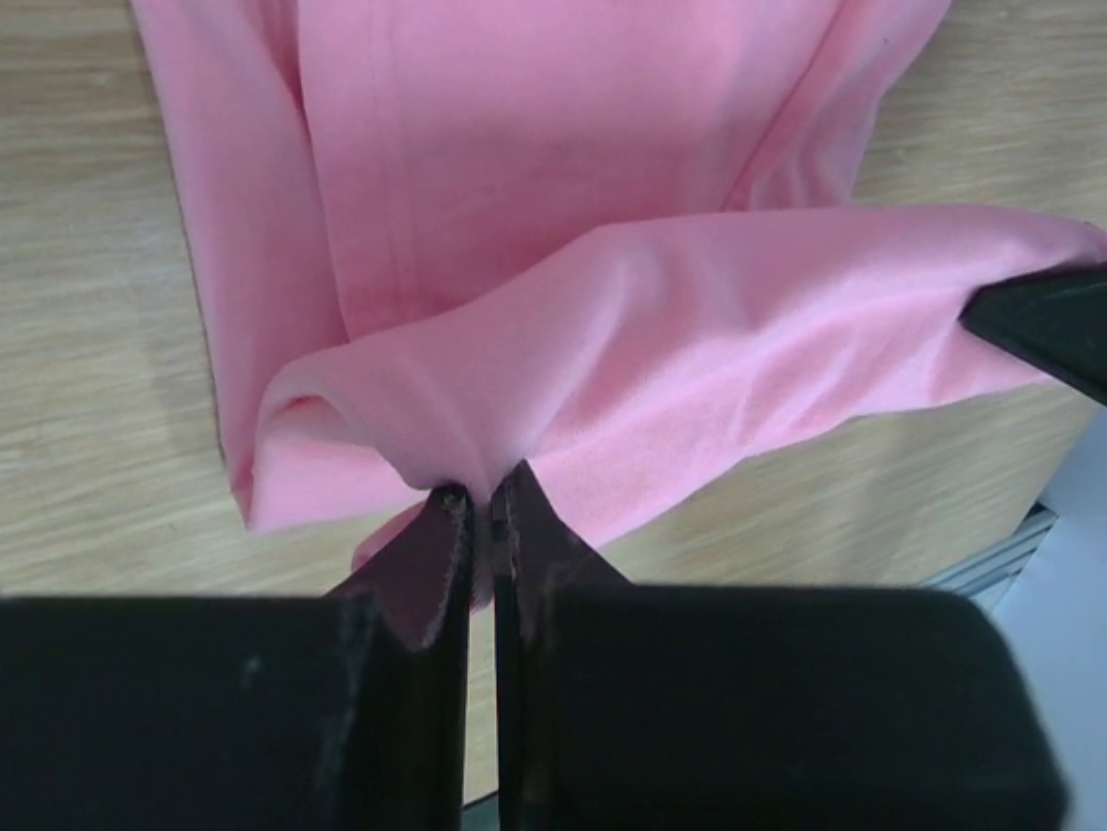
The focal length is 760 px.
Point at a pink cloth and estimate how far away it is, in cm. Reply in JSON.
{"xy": [514, 163], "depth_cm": 20.8}
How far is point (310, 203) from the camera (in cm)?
19.1
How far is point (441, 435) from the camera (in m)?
0.13
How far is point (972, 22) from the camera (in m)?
0.27
